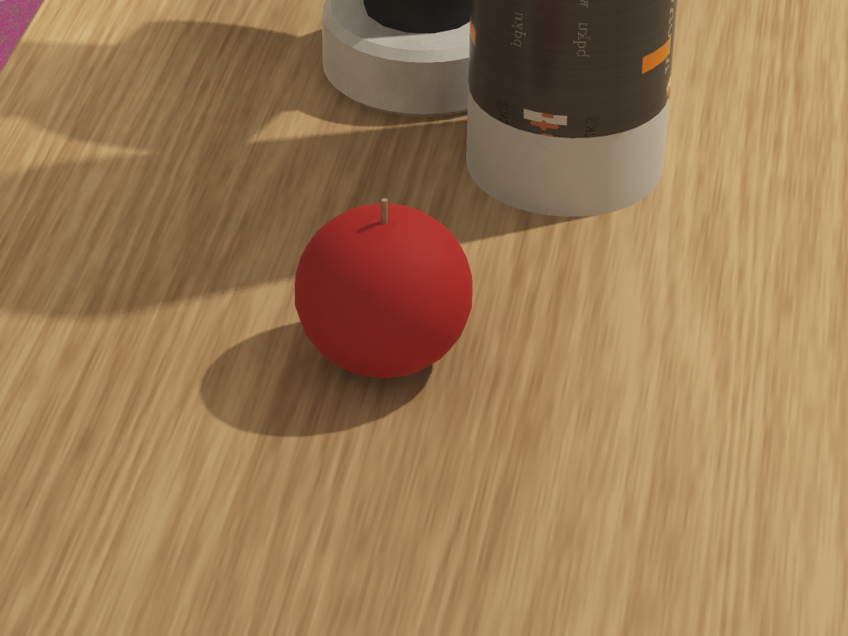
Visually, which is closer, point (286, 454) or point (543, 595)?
point (543, 595)

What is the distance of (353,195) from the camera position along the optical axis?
1.119 m

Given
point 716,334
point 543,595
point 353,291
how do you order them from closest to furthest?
1. point 543,595
2. point 353,291
3. point 716,334

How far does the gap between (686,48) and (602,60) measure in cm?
17.4

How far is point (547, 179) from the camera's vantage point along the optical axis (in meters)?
1.098

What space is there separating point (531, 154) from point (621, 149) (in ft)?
0.127

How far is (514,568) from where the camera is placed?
0.922 metres

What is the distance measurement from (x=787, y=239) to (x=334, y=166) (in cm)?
20.3

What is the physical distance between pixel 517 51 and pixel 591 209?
0.082m

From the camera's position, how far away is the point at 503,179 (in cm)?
110.9

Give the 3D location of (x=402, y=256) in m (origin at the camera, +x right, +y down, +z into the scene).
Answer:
(-0.008, -0.023, 0.975)

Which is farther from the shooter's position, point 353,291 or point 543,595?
point 353,291

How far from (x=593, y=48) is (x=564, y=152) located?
52mm

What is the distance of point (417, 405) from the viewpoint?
999mm

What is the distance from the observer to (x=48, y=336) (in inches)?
40.61

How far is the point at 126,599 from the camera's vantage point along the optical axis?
90.5cm

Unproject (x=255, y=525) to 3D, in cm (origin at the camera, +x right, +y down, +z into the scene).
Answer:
(-6.2, 7.6, 93.9)

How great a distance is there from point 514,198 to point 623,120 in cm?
6.1

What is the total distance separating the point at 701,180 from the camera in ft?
3.720

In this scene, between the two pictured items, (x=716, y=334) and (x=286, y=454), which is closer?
(x=286, y=454)

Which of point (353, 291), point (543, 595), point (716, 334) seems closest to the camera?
point (543, 595)

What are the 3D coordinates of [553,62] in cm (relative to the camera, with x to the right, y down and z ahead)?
(5.4, -10.6, 106.5)

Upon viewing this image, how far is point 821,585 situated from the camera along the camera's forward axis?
0.917 m
